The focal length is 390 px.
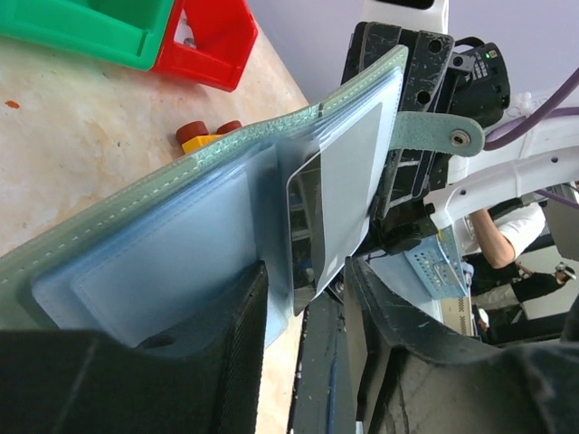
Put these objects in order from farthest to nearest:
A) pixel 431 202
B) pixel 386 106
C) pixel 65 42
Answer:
pixel 431 202 → pixel 65 42 → pixel 386 106

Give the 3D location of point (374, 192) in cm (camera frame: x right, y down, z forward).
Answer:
(4.0, -1.2, 18.2)

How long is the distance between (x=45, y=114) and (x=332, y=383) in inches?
14.63

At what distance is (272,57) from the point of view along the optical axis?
638 mm

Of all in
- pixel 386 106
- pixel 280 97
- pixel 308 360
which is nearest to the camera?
pixel 386 106

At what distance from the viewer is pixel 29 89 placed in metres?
0.256

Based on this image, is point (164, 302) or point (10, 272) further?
point (164, 302)

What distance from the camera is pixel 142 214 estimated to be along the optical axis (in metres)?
0.090

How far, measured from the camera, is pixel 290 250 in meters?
0.148

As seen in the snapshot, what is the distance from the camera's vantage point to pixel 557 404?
1.28 inches

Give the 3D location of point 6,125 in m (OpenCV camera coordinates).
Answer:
(-0.165, -0.054, 0.236)

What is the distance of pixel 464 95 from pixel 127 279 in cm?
29.8

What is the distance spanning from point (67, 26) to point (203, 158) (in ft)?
0.700

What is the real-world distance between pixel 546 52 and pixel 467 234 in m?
0.913

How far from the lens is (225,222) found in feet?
0.361

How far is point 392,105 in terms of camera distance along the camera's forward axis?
5.93 inches

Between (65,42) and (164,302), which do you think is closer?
(164,302)

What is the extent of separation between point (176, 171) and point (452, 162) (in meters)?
0.338

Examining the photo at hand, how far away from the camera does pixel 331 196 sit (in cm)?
14.5

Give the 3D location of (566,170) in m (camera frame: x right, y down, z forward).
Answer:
(0.305, -0.051, 0.410)

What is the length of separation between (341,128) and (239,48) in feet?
1.061

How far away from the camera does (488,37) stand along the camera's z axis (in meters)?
0.647

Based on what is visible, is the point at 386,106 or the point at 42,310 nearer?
the point at 42,310
